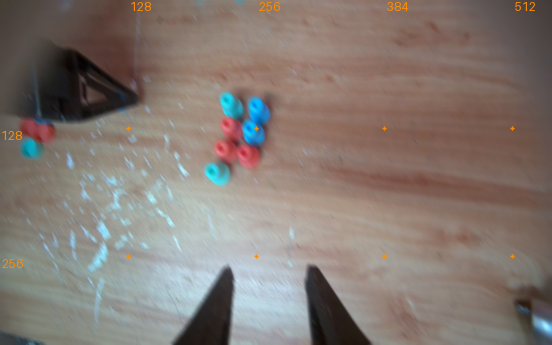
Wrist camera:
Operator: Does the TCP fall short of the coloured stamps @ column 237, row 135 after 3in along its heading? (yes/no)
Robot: Yes.
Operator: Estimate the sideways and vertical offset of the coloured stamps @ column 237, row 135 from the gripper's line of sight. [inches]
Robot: The move is 1.7in to the left and 0.5in up.
